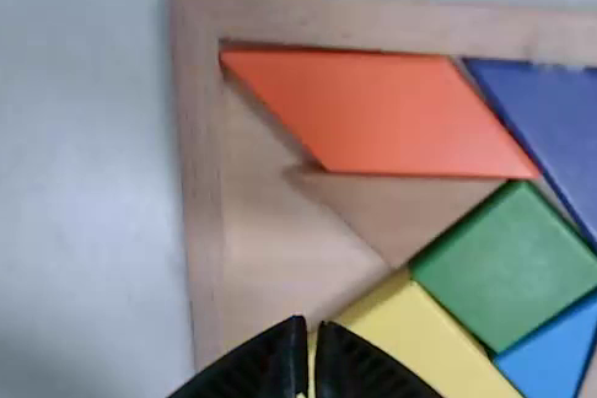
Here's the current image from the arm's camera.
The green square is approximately 42mm in width.
